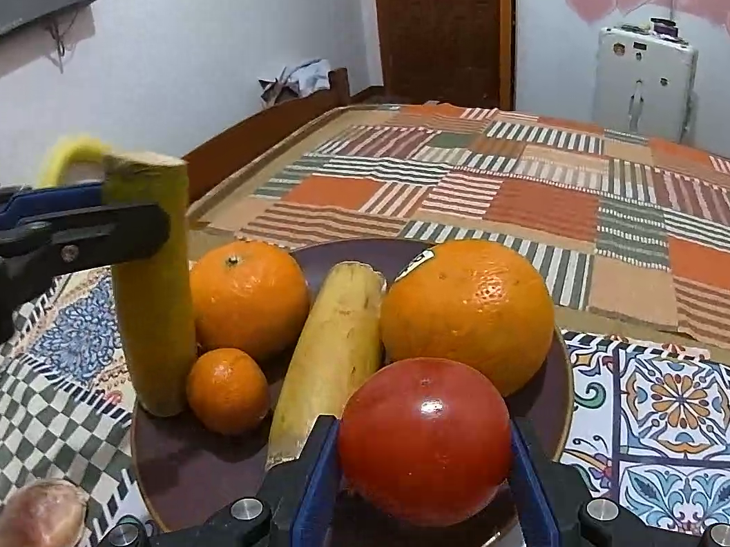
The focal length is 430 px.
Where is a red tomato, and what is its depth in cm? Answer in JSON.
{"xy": [423, 445], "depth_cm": 9.7}
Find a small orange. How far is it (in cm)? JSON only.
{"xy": [226, 385], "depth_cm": 15.1}
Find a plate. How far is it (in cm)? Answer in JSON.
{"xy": [192, 470], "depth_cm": 15.3}
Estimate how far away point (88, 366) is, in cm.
21.8
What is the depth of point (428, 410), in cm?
10.0
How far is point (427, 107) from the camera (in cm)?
114.2
